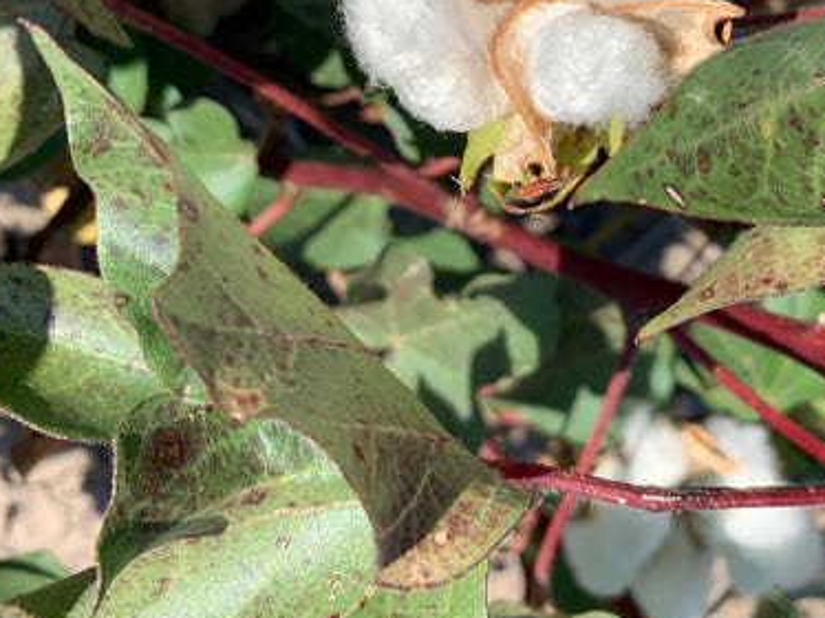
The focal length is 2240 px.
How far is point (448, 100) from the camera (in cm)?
41.3
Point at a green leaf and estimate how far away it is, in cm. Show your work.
Pixel: (274, 345)
Edge pixels: (36, 32), (481, 557)
Apparent size = √((481 − 36)² + (557 − 32)²) = 688 px
True size ≈ 11.1 cm
Depth = focal length × true size ÷ apparent size = 2240 × 11.1 ÷ 688 = 36.1 cm
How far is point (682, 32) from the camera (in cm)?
41.5
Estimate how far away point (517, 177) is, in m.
0.419
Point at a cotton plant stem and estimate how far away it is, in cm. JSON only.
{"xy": [552, 252], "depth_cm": 51.1}
